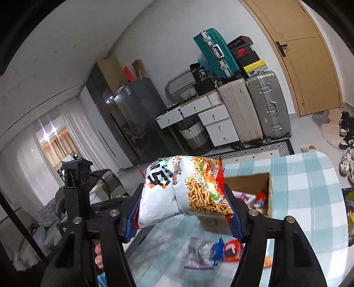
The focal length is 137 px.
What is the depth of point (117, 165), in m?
3.761
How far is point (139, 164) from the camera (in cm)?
328.7
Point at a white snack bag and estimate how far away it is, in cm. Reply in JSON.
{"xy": [177, 194], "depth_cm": 9.6}
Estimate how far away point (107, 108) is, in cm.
265.6
